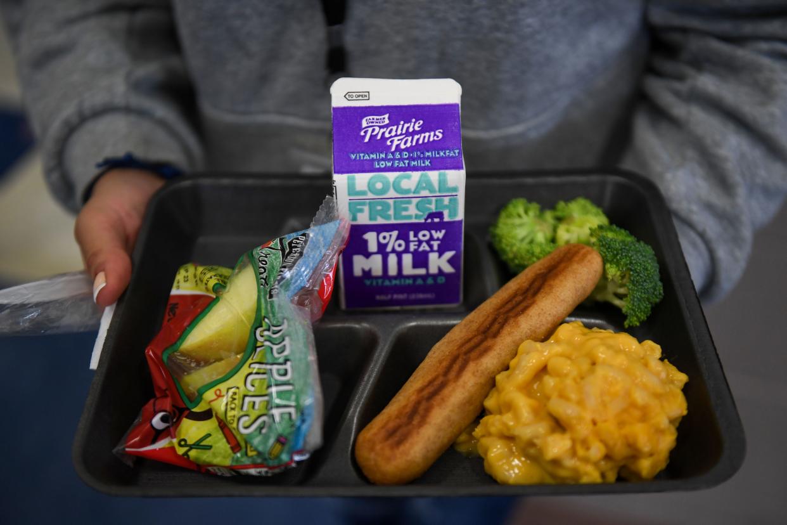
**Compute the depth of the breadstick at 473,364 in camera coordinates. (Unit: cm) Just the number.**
41.2

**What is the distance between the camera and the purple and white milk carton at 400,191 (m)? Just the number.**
0.433

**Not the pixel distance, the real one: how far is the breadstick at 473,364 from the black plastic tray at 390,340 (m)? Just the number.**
0.054

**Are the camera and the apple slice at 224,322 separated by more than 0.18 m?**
Yep.

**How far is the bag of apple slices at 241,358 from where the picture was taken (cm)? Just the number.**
40.7

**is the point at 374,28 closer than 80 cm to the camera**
Yep.

